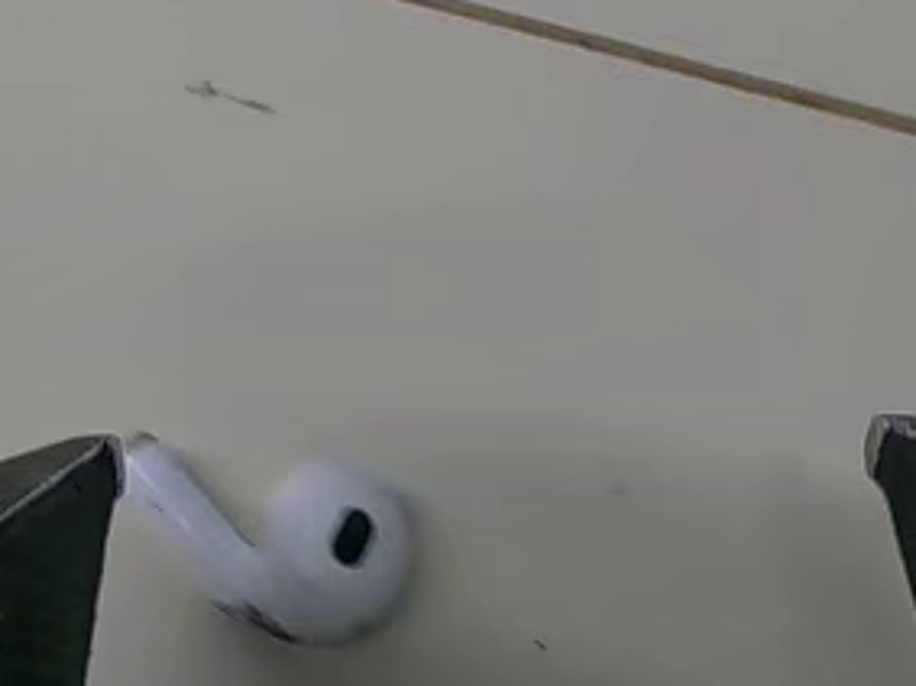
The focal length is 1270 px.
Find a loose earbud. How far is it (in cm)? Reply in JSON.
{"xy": [296, 548], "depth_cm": 12.8}
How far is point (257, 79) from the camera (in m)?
0.163
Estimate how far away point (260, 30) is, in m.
0.167
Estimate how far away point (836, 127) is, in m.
0.159
